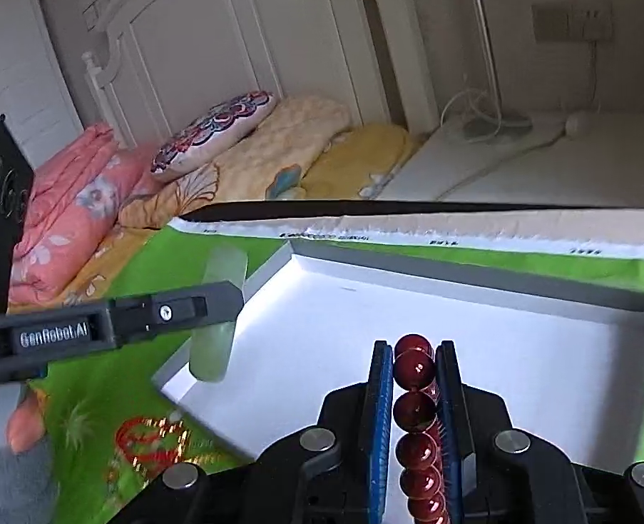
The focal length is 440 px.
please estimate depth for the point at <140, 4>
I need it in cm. 126.4cm.
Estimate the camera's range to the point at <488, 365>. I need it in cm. 24.1cm.
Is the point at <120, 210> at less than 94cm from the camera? Nope.
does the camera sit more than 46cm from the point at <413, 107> Yep.
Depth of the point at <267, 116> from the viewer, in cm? 107.3cm.
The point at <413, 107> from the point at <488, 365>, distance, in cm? 87.1cm.
